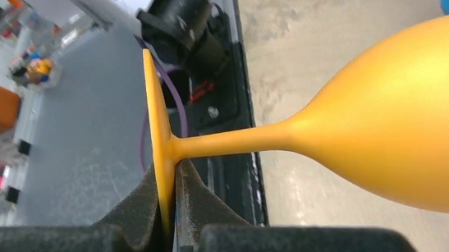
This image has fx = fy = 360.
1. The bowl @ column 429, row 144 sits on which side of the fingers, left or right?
Looks like right.
